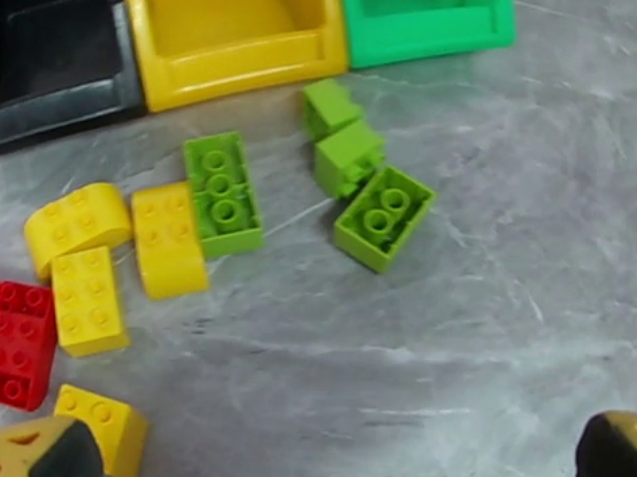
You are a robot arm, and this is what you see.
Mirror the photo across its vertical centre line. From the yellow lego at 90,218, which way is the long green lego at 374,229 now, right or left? left
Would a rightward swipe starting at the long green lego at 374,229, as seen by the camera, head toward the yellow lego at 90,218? no
